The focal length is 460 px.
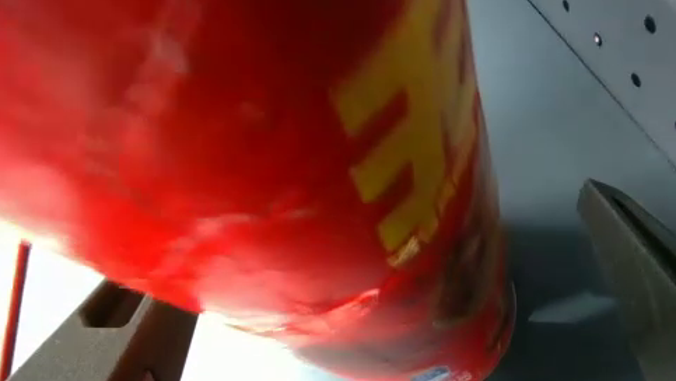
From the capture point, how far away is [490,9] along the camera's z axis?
0.225 metres

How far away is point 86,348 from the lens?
7.6cm

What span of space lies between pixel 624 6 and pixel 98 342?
0.165 metres

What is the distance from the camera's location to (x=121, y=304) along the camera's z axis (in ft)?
0.288

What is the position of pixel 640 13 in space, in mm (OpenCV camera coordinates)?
(91, -54, 133)

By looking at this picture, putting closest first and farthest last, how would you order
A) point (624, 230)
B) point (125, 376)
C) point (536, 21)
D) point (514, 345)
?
point (125, 376), point (624, 230), point (514, 345), point (536, 21)

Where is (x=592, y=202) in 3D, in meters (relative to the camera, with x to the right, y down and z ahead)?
(0.064, 0.003, 0.110)

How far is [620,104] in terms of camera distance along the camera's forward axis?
0.543 ft

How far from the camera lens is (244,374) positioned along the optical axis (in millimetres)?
180

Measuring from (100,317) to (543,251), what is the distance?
0.141 m

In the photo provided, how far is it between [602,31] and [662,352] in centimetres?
11.8

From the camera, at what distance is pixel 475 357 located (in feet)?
0.390

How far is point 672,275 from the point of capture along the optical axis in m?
0.081

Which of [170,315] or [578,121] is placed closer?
[170,315]

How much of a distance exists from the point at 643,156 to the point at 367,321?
131 mm

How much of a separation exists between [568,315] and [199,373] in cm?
14.3

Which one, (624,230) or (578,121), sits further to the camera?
(578,121)

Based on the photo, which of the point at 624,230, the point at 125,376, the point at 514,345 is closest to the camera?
the point at 125,376

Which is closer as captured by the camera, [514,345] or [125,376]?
[125,376]

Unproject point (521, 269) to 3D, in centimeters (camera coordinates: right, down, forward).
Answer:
(6.7, 2.9, 16.3)

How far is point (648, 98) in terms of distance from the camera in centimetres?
14.6

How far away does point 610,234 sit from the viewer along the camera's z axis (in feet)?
0.331

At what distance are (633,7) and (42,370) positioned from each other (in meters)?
0.171
